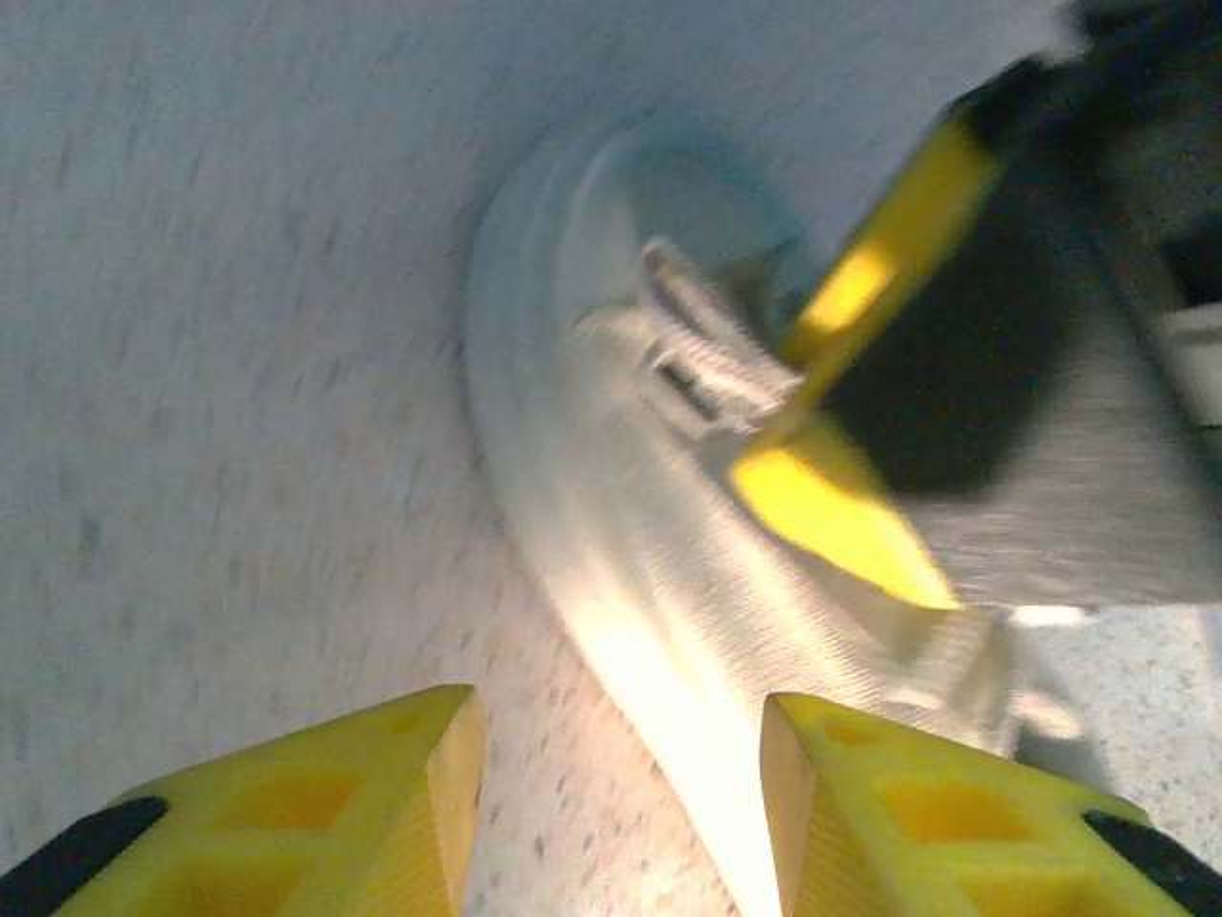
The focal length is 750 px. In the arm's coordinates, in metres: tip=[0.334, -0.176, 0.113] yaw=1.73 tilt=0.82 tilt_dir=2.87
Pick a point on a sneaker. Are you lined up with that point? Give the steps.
Sneaker: at (642, 277)
Spot straight below the gripper: (459, 691)
Error right in the picture ~ 0.024 m
Error up in the picture ~ 0.088 m
Picture right, in the arm's axes = (cos(yaw), sin(yaw)) = (cos(1.73), sin(1.73)) = (-0.159, 0.987)
Picture up, in the arm's axes = (-sin(yaw), cos(yaw)) = (-0.987, -0.159)
Move = error right * picture right + error up * picture up = 0.024 * (-0.159, 0.987) + 0.088 * (-0.987, -0.159) = (-0.091, 0.010) m
Goal = tip + move = (0.334, -0.176) + (-0.091, 0.010) = (0.243, -0.166) m
Length of the move = sqrt((-0.091)**2 + 0.010**2) = 0.092 m
Lined up (within 0.02 m)? 0.092 >= 0.02, so no
